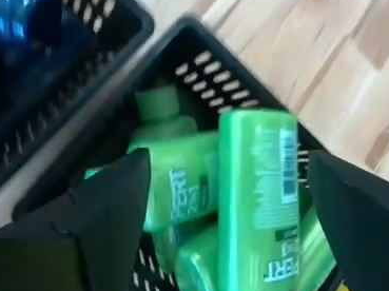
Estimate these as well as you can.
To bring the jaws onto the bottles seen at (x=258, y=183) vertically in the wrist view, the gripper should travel 0.02 metres down.
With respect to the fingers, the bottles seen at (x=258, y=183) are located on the right.
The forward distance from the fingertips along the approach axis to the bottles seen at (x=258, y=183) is 0.03 metres.
